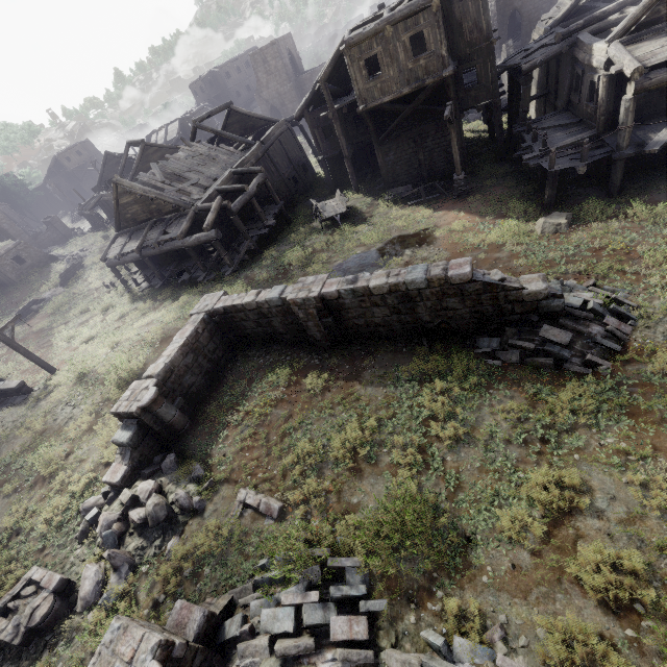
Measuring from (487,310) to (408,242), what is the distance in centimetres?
828

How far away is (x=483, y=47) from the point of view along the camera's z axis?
17812 millimetres

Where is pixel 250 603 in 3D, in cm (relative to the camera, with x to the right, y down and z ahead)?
(-167, 546, 674)

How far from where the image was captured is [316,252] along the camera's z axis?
64.5 ft

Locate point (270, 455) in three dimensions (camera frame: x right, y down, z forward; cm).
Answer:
(-186, 362, 985)

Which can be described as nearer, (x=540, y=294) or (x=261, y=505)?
(x=261, y=505)

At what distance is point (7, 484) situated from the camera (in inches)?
488

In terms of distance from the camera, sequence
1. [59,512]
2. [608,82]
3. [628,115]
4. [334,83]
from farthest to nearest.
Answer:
[334,83] → [608,82] → [628,115] → [59,512]

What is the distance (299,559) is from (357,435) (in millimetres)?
3316

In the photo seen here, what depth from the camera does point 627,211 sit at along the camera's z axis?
12.8m

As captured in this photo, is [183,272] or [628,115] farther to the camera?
[183,272]

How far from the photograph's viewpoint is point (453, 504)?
7.32m

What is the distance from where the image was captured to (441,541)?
6836mm

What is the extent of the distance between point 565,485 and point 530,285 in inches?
204

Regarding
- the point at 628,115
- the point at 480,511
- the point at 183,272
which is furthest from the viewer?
the point at 183,272

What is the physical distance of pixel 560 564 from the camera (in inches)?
222

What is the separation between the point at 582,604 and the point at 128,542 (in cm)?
1010

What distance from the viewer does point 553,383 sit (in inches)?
344

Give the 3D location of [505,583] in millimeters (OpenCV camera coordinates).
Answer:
(3057, 4423, 5910)

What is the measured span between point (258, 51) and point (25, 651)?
55.4 m

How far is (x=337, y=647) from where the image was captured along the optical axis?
232 inches

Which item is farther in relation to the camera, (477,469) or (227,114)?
(227,114)

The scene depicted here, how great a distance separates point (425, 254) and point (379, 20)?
1171 centimetres
